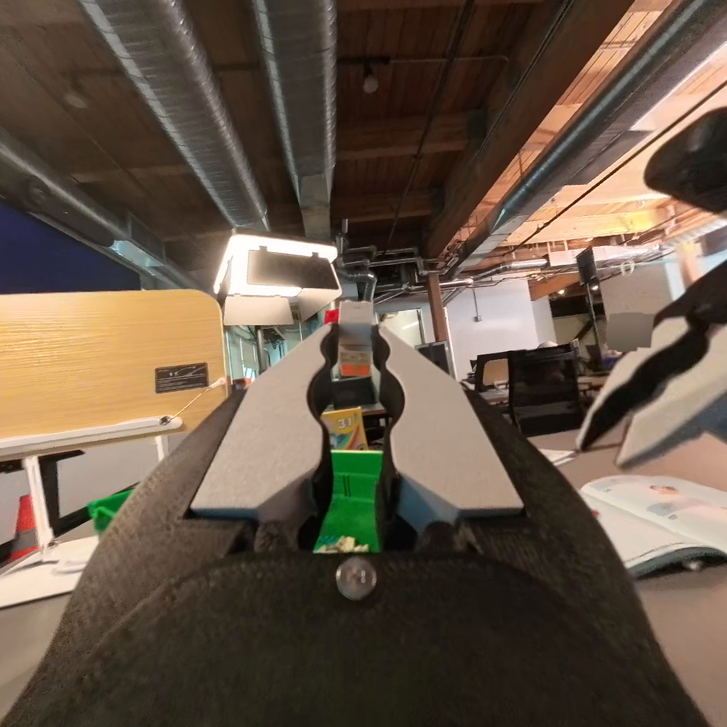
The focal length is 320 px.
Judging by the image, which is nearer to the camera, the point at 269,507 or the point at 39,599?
the point at 269,507

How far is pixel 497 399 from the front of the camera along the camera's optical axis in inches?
97.54

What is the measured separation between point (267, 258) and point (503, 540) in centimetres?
59.1

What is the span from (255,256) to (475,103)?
12.030 feet

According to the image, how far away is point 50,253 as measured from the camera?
1.472 m

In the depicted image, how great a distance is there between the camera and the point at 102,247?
3531 mm

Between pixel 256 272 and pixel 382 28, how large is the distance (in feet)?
9.488

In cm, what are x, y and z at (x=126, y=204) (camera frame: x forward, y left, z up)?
(333.2, 250.8, 168.7)

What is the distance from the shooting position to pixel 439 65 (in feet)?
8.674

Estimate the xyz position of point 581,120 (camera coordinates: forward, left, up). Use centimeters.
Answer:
(251.3, -171.5, 191.2)

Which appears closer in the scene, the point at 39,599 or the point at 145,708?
the point at 145,708

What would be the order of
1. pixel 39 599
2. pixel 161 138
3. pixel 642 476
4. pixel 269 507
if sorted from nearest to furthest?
pixel 269 507 → pixel 39 599 → pixel 642 476 → pixel 161 138

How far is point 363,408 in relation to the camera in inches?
100.76

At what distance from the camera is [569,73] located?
2.264 metres

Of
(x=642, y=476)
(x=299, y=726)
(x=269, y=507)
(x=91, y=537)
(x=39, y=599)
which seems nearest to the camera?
(x=299, y=726)

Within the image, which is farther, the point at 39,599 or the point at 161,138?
the point at 161,138

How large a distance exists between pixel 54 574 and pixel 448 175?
486.8 centimetres

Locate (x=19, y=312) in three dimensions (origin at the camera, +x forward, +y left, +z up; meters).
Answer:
(0.445, 0.485, 0.072)

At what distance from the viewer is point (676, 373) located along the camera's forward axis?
194mm

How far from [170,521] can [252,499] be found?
0.015 metres

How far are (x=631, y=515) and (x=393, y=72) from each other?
3462 mm

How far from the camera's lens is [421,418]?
8.6cm

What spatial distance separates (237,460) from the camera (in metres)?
0.073
